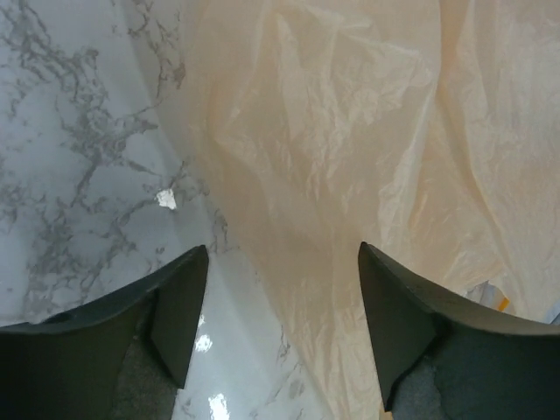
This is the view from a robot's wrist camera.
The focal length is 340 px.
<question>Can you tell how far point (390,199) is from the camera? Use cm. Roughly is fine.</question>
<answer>Approximately 24 cm</answer>
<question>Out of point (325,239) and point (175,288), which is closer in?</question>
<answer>Point (175,288)</answer>
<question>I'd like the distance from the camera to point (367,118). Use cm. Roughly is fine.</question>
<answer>Approximately 22 cm</answer>
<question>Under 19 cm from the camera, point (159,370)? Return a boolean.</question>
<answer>True</answer>
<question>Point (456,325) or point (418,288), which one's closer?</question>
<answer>Point (456,325)</answer>
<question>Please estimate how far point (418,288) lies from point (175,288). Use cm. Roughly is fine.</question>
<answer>Approximately 8 cm</answer>
